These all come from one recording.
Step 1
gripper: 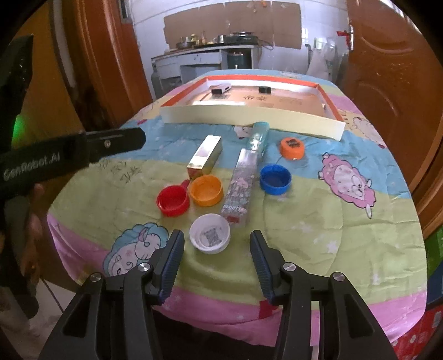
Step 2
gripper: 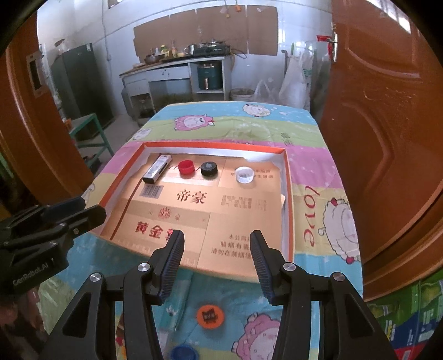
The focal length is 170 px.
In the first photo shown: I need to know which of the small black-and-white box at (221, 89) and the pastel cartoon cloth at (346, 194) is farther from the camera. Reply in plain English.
Of the small black-and-white box at (221, 89) and the pastel cartoon cloth at (346, 194), the more distant from the viewpoint is the small black-and-white box.

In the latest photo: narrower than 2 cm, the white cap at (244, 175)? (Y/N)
N.

